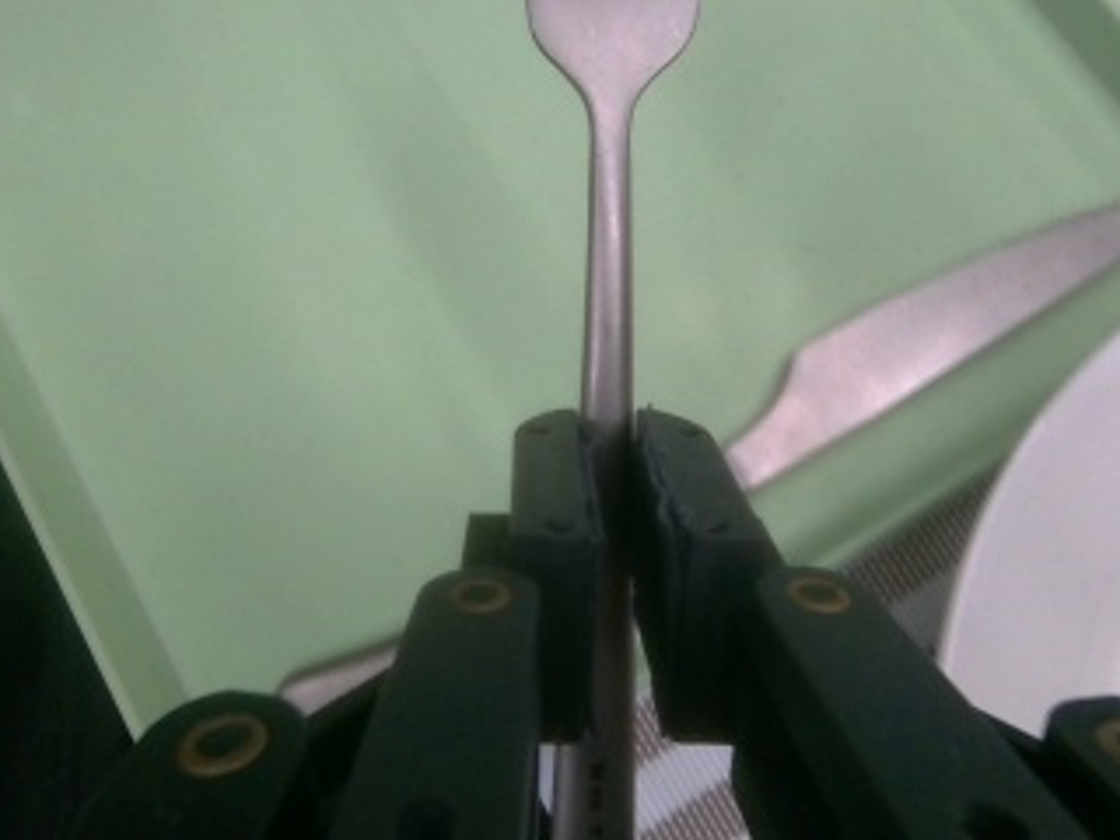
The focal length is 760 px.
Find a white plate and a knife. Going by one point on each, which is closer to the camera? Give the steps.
White plate: pixel (1118, 586), depth ≈ 14.0 cm
Knife: pixel (908, 341), depth ≈ 17.1 cm
Comparison: 14.0 < 17.1
Closer to the camera: white plate
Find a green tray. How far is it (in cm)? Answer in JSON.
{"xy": [232, 201], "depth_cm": 19.2}
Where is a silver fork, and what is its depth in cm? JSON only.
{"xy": [607, 40], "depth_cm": 9.6}
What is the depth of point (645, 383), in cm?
17.7
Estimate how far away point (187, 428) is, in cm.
18.5
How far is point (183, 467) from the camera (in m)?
0.184
